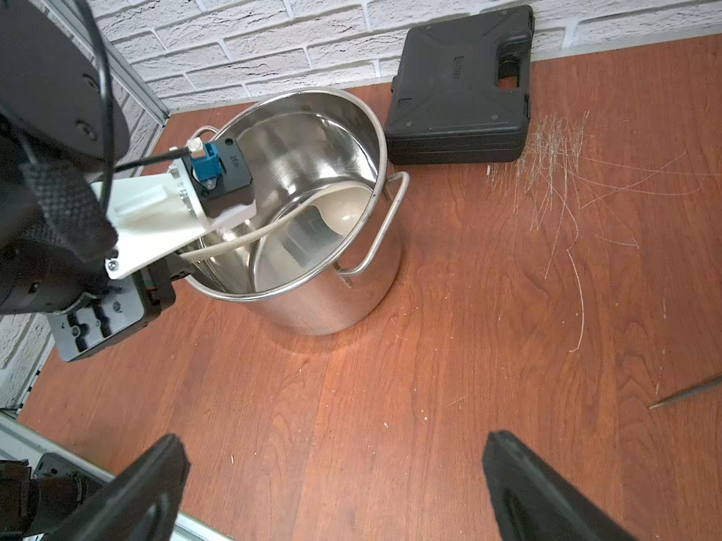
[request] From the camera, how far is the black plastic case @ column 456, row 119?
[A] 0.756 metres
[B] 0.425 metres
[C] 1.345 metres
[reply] B
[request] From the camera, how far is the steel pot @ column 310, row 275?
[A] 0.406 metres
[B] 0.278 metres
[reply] B
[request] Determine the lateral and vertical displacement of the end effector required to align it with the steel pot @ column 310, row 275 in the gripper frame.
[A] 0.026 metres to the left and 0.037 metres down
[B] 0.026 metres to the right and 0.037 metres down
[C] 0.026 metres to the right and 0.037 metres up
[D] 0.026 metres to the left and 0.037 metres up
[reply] A
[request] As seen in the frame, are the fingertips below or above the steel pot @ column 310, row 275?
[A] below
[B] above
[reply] A
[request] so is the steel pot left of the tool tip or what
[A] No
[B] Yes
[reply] B
